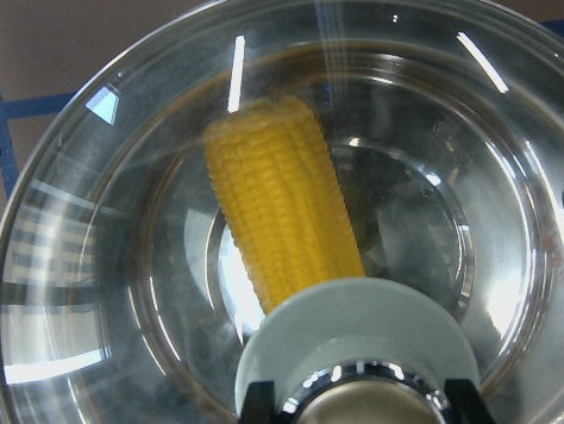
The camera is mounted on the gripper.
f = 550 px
Query: Say whether pixel (547, 266) sits closer to the lens than pixel (93, 137) does.
Result: No.
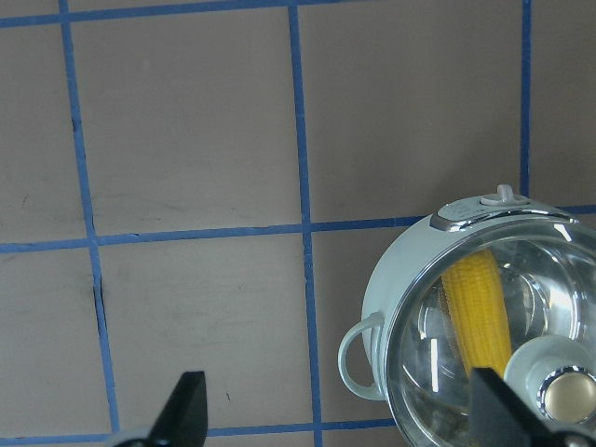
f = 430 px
Query: Say whether pixel (431, 148) sits closer to the lens than the corn at (476, 308) does.
Result: No.
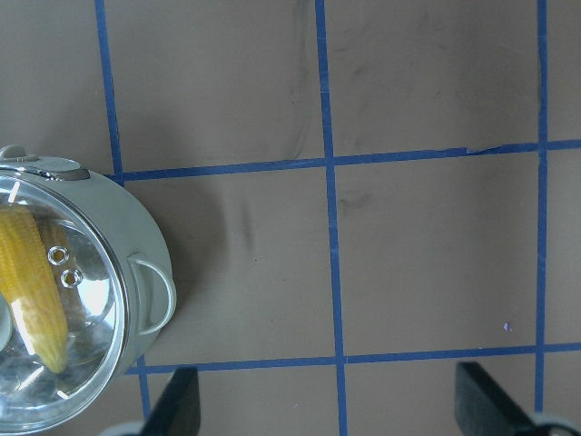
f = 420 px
Query: Say whether pixel (491, 147) sits closer to the lens than pixel (107, 201) does.
Result: No.
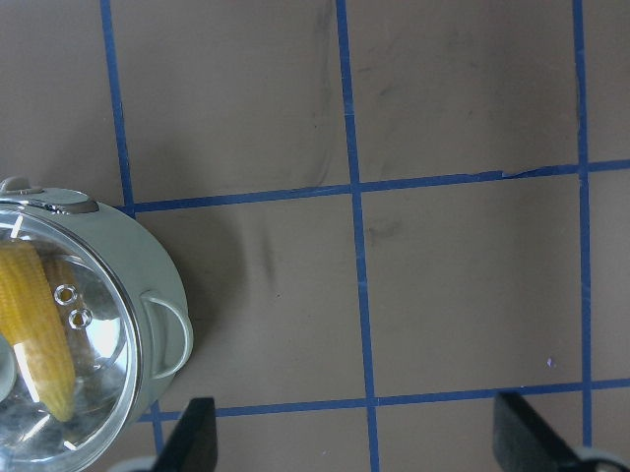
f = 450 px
Query: Say whether pixel (303, 327) sits closer to the lens than the pot at (149, 266) does.
Result: No.
